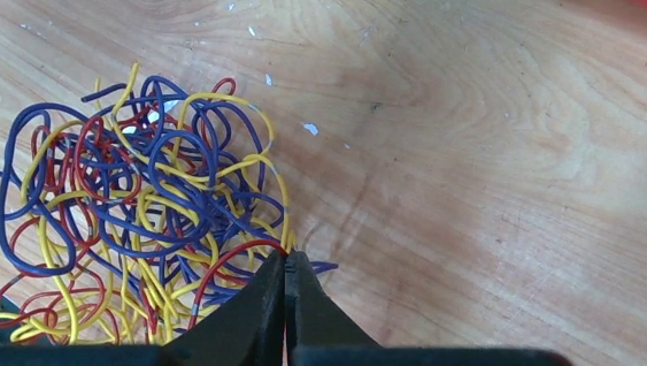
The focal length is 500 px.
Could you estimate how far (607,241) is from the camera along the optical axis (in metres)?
0.164

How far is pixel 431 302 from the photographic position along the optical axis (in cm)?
17.7

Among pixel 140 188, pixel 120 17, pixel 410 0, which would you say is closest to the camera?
pixel 140 188

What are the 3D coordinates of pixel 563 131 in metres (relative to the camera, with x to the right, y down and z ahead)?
(0.080, -0.017, 0.168)

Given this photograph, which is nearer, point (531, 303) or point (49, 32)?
point (531, 303)

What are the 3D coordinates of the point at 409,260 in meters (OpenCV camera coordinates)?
(0.031, 0.028, 0.180)

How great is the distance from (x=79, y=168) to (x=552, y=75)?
16.1cm

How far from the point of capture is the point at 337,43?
18.9 centimetres

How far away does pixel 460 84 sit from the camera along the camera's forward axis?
6.97 inches

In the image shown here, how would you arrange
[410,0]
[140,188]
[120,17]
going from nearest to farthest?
[140,188] → [410,0] → [120,17]

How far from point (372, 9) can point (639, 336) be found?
144mm

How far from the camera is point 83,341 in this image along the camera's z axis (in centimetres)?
20.8

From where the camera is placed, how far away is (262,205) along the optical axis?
0.194 m

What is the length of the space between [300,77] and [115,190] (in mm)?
80

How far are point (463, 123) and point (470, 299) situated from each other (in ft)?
0.203

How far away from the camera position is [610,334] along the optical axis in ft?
0.533

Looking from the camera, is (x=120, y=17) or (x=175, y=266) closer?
(x=175, y=266)

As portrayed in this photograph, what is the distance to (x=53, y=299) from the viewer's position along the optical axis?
21.9 centimetres

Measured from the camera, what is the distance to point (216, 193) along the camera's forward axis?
0.183 metres

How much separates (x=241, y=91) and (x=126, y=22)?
6.4cm

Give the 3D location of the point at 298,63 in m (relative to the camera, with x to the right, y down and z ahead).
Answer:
(-0.010, -0.046, 0.193)

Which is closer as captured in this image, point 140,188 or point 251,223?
point 140,188
